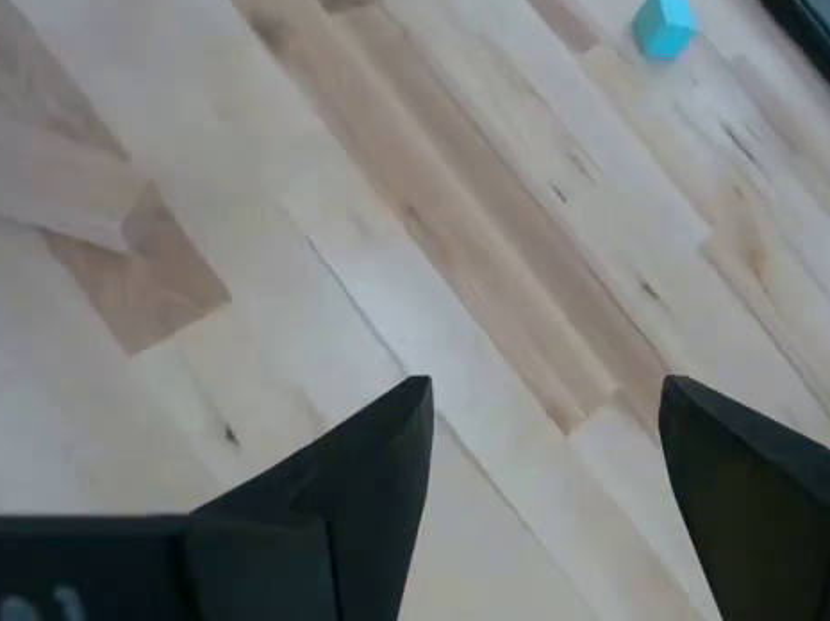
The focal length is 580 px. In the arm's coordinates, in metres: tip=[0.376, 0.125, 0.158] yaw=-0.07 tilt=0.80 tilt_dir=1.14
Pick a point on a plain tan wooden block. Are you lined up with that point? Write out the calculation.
Plain tan wooden block: at (43, 181)
Spot straight below the gripper: (388, 482)
Gap right in the image ≈ -0.154 m
Gap up in the image ≈ 0.113 m
Image right, in the arm's axes = (cos(yaw), sin(yaw)) = (cos(-0.07), sin(-0.07)) = (0.998, -0.070)
Image up, in the arm's axes = (-sin(yaw), cos(yaw)) = (0.070, 0.998)
Move = gap right × image right + gap up × image up = -0.154 × (0.998, -0.070) + 0.113 × (0.070, 0.998) = (-0.146, 0.124) m
New position = tip + move = (0.376, 0.125) + (-0.146, 0.124) = (0.230, 0.249) m
Distance to move = √((-0.146)² + 0.124²) = 0.192 m
Lined up (within 0.02 m)? 0.192 ≥ 0.02, so no
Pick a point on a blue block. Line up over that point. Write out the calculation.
Blue block: at (664, 29)
Spot straight below the gripper: (388, 482)
Gap right in the image ≈ 0.166 m
Gap up in the image ≈ 0.304 m
Image right, in the arm's axes = (cos(yaw), sin(yaw)) = (cos(-0.07), sin(-0.07)) = (0.998, -0.070)
Image up, in the arm's axes = (-sin(yaw), cos(yaw)) = (0.070, 0.998)
Move = gap right × image right + gap up × image up = 0.166 × (0.998, -0.070) + 0.304 × (0.070, 0.998) = (0.187, 0.292) m
New position = tip + move = (0.376, 0.125) + (0.187, 0.292) = (0.563, 0.417) m
Distance to move = √(0.187² + 0.292²) = 0.347 m
Lined up before the move (within 0.02 m)? 0.347 ≥ 0.02, so no
